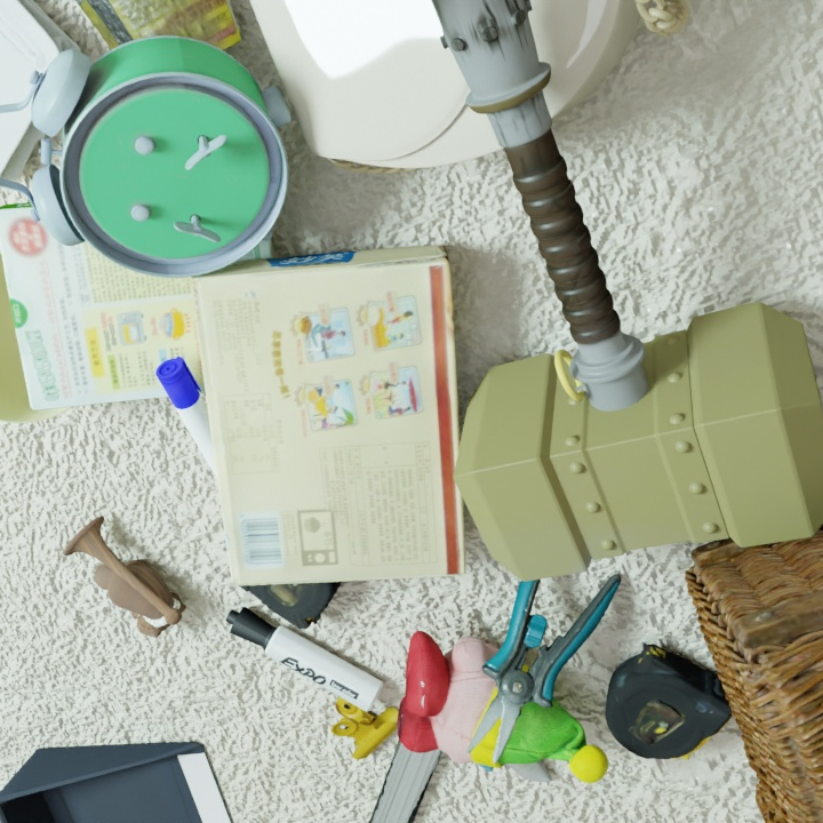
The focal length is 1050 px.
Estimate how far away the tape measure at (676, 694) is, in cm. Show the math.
Opposite edges: (605, 711), (731, 711)
Real size ~ 8.3 cm
Apparent size = 731 - 605 = 126 px
Distance from the camera = focal length * real size / apparent size = 1050 * 8.3 / 126 = 69.2 cm
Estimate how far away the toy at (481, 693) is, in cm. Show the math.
Opposite edges: (450, 650), (599, 780)
Real size ~ 13.3 cm
Apparent size = sqrt((599 - 450)**2 + (780 - 650)**2) = 198 px
Distance from the camera = focal length * real size / apparent size = 1050 * 13.3 / 198 = 70.5 cm
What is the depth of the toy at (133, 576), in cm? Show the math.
Opposite edges: (79, 530), (172, 625)
Real size ~ 10.1 cm
Apparent size = sqrt((172 - 79)**2 + (625 - 530)**2) = 133 px
Distance from the camera = focal length * real size / apparent size = 1050 * 10.1 / 133 = 79.7 cm
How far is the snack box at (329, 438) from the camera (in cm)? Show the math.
Opposite edges: (329, 253), (329, 582)
Real size ~ 20.7 cm
Apparent size = 582 - 253 = 329 px
Distance from the camera = focal length * real size / apparent size = 1050 * 20.7 / 329 = 66.1 cm
